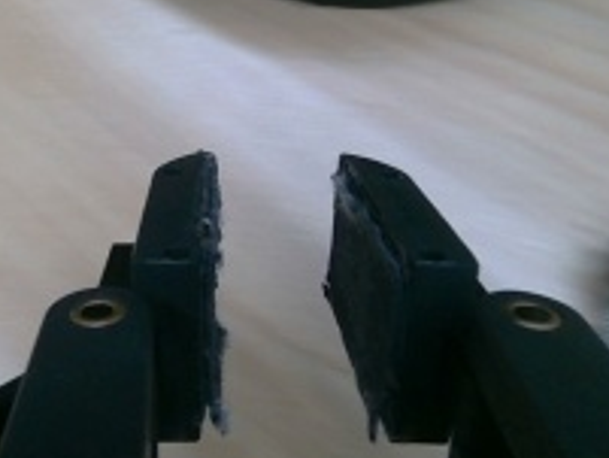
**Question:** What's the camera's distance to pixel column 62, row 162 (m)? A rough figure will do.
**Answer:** The range from the camera to pixel column 62, row 162 is 0.15 m.

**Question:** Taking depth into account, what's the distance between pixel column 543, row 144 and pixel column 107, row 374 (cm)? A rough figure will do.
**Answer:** Measured point to point, pixel column 543, row 144 and pixel column 107, row 374 are 13 cm apart.

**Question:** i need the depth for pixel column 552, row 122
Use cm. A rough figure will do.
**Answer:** The depth of pixel column 552, row 122 is 16 cm.

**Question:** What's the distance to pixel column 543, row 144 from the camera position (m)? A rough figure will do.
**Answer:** Pixel column 543, row 144 is at a depth of 0.16 m.

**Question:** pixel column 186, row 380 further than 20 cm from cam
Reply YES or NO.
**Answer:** NO

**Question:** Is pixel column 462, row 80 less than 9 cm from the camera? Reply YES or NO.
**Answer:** NO

